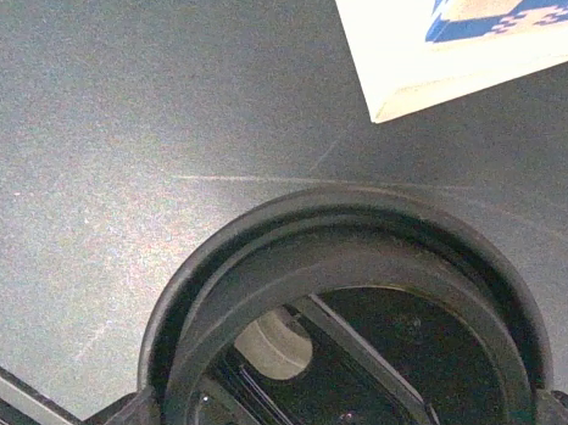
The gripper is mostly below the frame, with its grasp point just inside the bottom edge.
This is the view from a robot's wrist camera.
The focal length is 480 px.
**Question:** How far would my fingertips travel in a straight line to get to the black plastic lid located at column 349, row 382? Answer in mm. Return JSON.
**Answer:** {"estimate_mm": 7}

